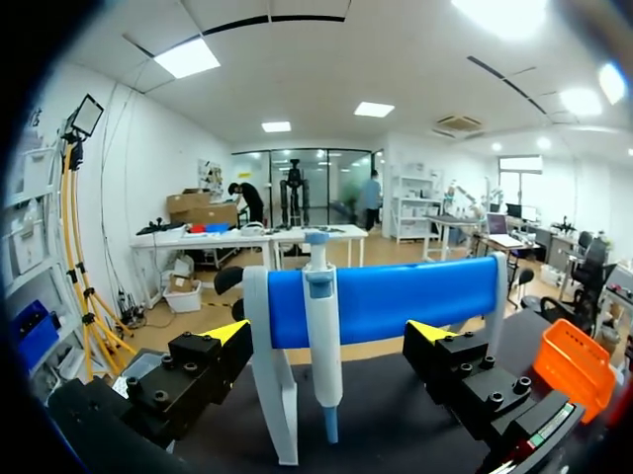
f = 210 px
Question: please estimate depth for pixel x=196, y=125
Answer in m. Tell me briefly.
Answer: About 2.9 meters.

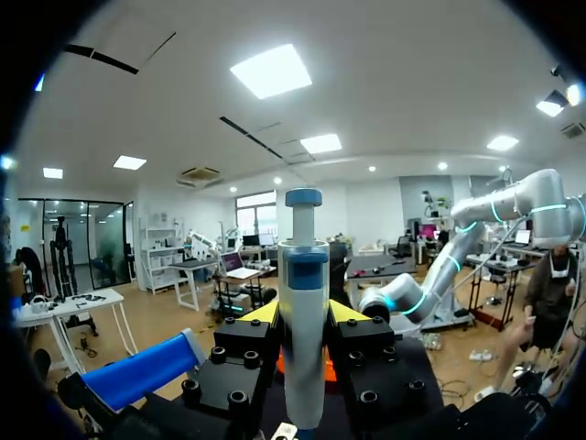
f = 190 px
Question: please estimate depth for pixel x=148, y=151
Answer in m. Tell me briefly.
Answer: About 2.2 meters.

